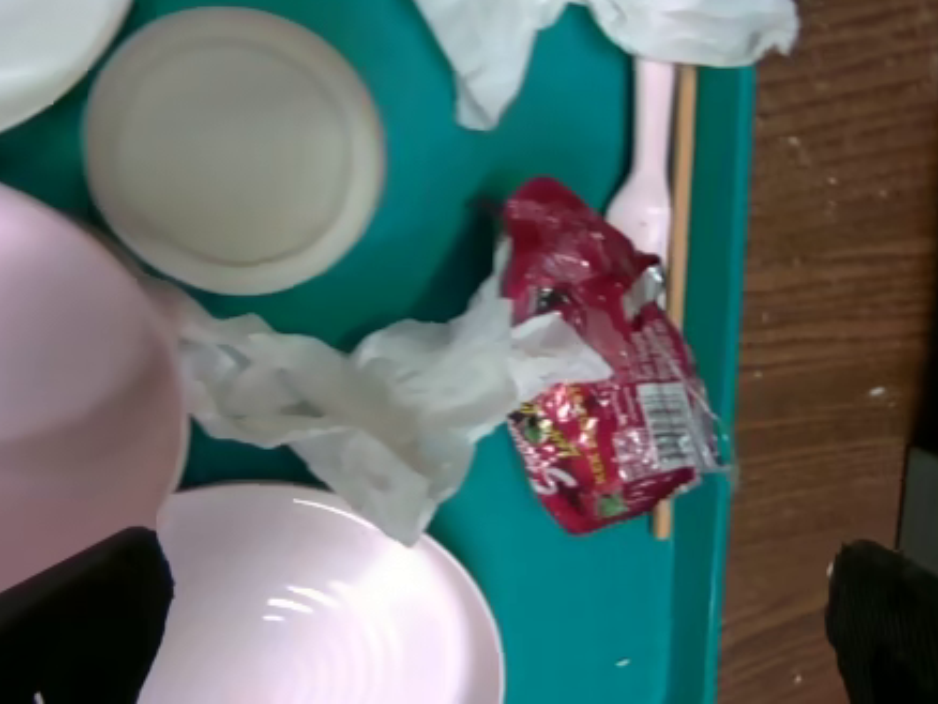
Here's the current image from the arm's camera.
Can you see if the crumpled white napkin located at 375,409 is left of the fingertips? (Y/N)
Y.

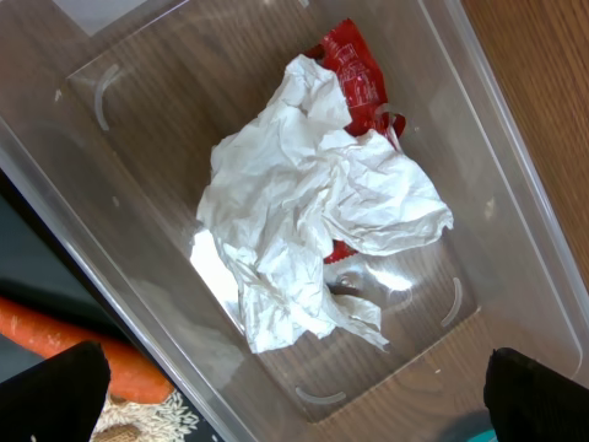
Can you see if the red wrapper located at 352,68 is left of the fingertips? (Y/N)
N.

